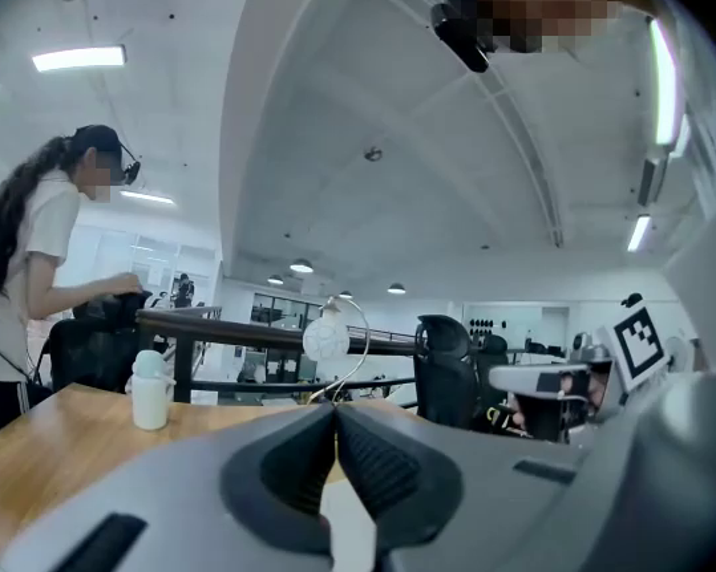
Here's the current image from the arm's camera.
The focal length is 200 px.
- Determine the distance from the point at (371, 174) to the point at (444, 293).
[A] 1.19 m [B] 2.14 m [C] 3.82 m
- [C]
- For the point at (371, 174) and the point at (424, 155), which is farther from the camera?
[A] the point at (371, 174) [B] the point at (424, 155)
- [A]
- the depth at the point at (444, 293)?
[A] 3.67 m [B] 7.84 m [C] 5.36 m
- [C]
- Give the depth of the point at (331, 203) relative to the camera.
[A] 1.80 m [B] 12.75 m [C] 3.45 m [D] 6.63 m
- [C]
